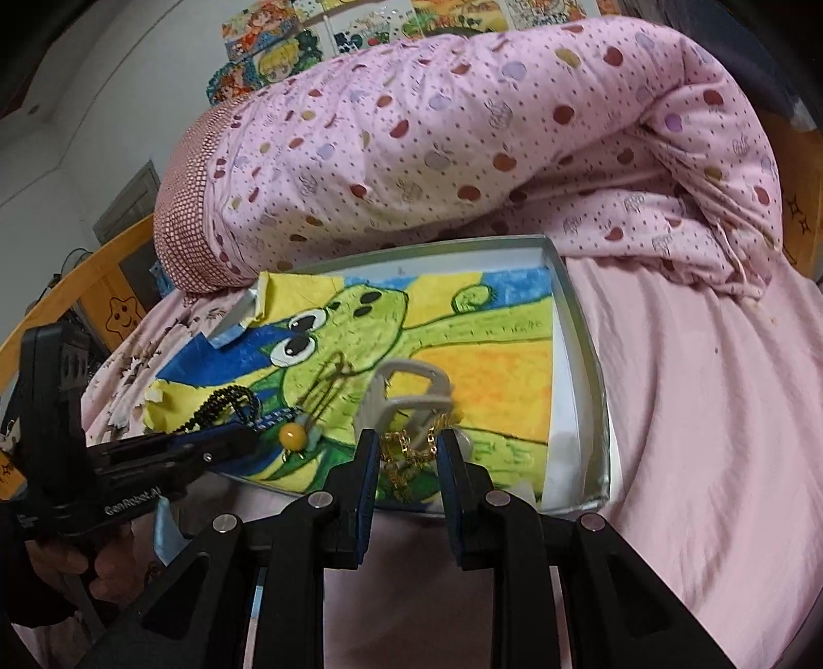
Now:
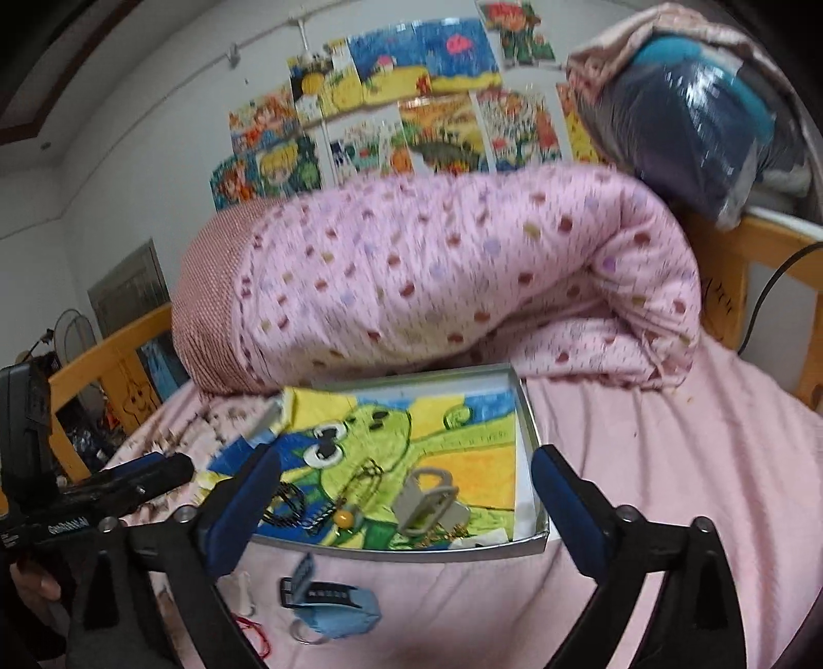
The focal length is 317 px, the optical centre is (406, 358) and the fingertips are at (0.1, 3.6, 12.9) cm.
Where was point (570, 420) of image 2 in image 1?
[630, 315]
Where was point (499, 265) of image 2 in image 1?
[525, 90]
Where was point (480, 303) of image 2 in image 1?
[500, 142]
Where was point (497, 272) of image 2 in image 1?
[522, 99]
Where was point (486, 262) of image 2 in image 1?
[506, 86]
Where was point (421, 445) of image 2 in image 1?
[417, 334]
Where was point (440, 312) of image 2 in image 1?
[444, 153]
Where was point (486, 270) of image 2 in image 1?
[506, 95]
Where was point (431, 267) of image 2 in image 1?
[432, 99]
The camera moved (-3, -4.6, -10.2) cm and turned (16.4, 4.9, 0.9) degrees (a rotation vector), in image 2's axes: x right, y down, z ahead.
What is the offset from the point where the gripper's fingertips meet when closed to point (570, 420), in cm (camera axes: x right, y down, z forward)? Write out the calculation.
In image 1: (630, 315)
Lens distortion: too large to triangulate
Estimated depth ≈ 31.2 cm
Right of the camera ≈ 18.2 cm
Down from the camera ≈ 6.9 cm
Offset = (right, down, depth) - fingertips = (18.2, 6.9, 31.2) - (0.1, 3.6, 12.9) = (18.1, 3.3, 18.3) cm
Between the fingers? no
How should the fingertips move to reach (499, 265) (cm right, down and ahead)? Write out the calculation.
In image 1: (525, 90)
Lens distortion: too large to triangulate
Estimated depth ≈ 31.8 cm
Right of the camera ≈ 10.0 cm
Down from the camera ≈ -9.9 cm
Offset = (right, down, depth) - fingertips = (10.0, -9.9, 31.8) - (0.1, 3.6, 12.9) = (9.9, -13.5, 18.9) cm
Between the fingers? no
